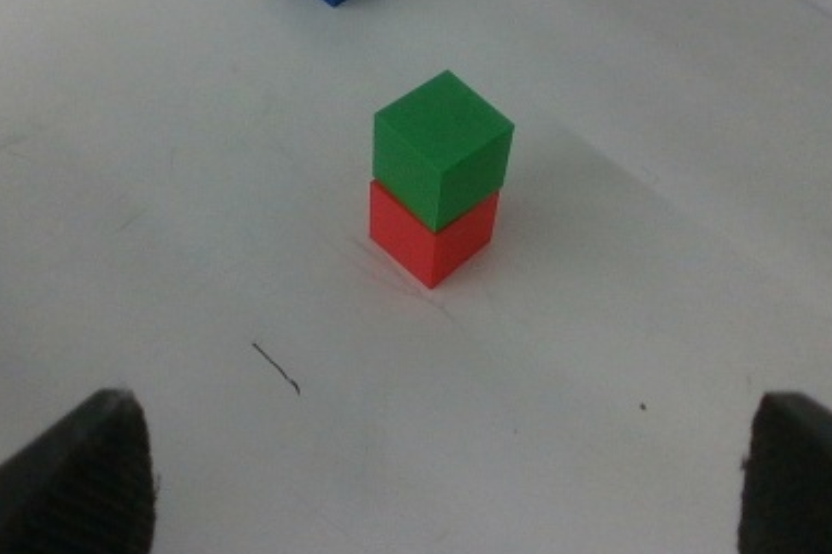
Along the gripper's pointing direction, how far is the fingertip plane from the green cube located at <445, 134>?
357 mm
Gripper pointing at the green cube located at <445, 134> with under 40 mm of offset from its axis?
nope
